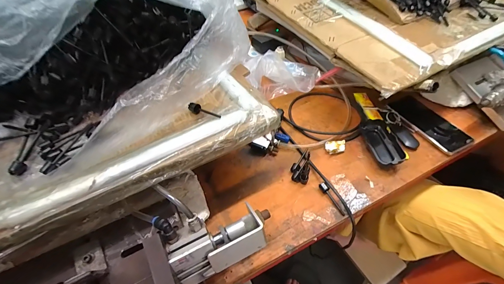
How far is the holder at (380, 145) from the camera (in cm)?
47.4
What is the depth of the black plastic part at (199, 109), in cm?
36.4
